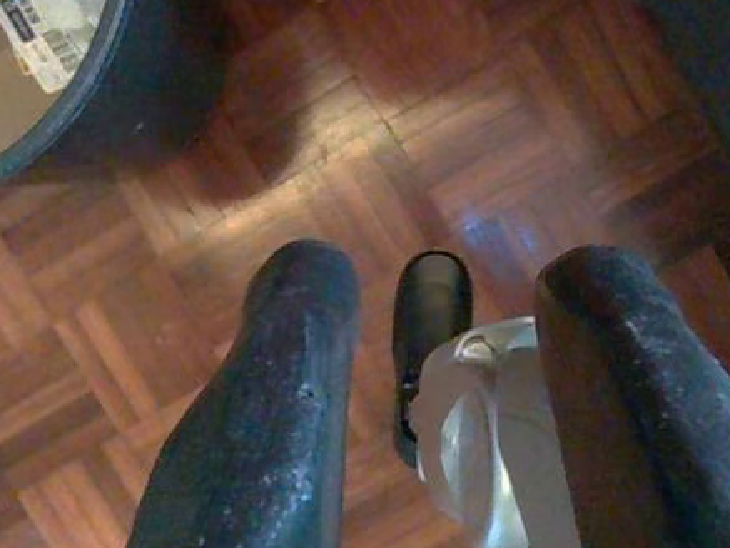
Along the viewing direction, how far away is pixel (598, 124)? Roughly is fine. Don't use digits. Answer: sixty-one centimetres
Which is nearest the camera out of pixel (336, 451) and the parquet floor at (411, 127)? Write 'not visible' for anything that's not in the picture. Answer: pixel (336, 451)
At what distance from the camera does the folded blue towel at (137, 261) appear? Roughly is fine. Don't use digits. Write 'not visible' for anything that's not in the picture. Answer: not visible
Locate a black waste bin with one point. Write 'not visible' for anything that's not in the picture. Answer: (111, 79)
